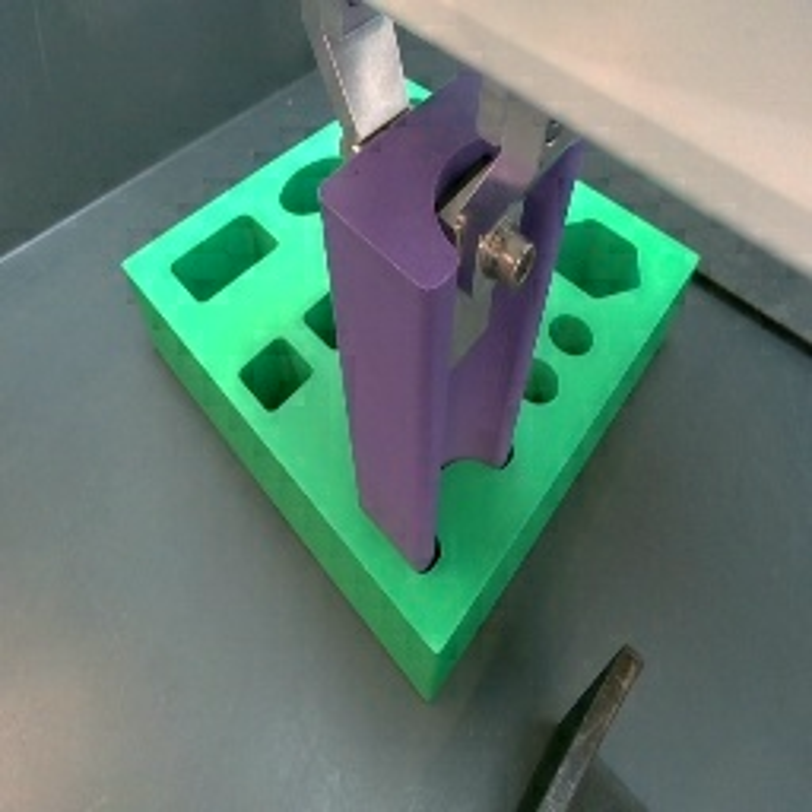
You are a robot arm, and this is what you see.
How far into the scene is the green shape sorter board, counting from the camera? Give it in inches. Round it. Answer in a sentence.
The depth at the green shape sorter board is 10 in.

